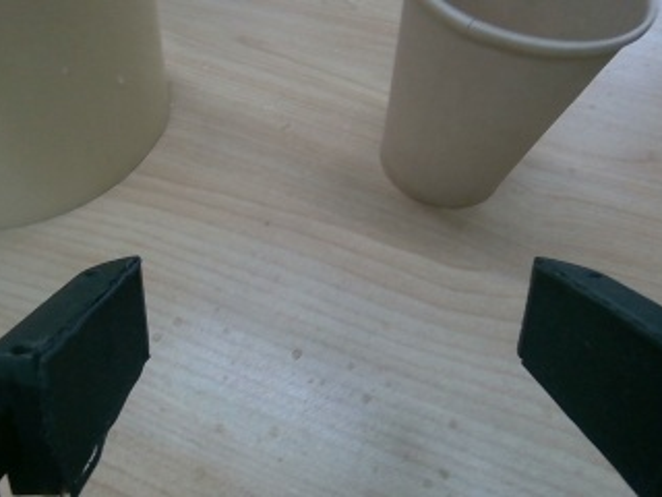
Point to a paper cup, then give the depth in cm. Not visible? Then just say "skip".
x=503, y=94, 13.6 centimeters
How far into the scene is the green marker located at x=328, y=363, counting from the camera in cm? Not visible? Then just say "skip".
skip
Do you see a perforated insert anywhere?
no
